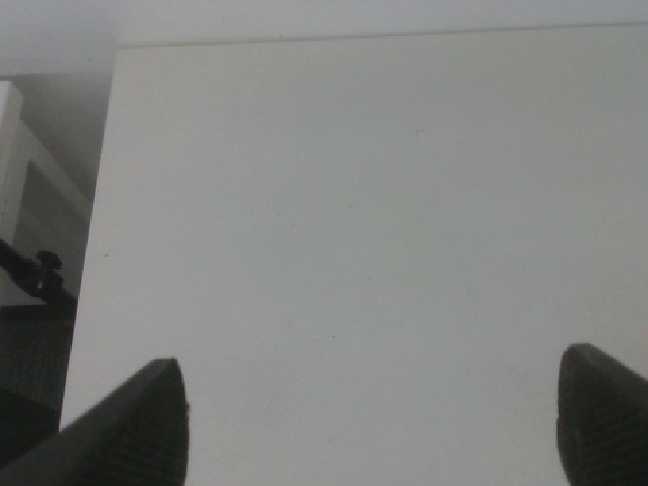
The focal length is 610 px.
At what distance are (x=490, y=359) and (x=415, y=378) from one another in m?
0.06

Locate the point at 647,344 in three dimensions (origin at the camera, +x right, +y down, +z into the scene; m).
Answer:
(0.245, 0.077, 0.450)

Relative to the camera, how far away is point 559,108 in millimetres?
562

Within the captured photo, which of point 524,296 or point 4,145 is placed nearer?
point 524,296

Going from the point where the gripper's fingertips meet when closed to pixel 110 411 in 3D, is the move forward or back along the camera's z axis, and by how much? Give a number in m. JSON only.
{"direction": "back", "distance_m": 0.021}

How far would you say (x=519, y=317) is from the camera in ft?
1.55

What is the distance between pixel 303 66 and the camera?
0.62 m

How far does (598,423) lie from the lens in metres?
0.10

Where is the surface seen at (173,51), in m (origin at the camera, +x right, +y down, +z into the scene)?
(-0.153, -0.195, 0.639)

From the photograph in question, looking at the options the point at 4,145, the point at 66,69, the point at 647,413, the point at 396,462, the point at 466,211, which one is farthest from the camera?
the point at 66,69

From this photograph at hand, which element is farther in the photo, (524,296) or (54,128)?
(54,128)

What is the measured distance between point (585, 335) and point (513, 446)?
10.3cm

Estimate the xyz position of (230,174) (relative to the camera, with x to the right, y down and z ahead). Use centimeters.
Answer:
(-8.5, -6.2, 56.3)

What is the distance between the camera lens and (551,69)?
1.919 feet

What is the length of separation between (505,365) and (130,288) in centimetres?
30.9

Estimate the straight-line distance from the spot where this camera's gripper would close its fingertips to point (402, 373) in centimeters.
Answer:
35.5

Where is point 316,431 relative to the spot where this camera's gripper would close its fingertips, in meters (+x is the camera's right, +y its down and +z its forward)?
(-0.017, 0.109, 0.331)

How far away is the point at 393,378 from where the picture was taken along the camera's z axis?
46.1 cm

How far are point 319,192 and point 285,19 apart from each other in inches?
6.97

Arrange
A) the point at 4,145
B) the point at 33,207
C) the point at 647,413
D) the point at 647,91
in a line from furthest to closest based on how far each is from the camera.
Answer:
1. the point at 33,207
2. the point at 4,145
3. the point at 647,91
4. the point at 647,413

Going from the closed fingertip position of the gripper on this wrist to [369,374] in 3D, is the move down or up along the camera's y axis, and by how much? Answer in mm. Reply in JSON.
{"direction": "down", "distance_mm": 71}

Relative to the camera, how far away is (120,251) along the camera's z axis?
21.08 inches

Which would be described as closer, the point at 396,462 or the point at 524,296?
the point at 396,462

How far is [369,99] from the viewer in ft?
1.94

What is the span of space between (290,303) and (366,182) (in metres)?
0.13

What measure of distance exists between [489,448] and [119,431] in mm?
388

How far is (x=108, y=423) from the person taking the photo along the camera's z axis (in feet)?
0.30
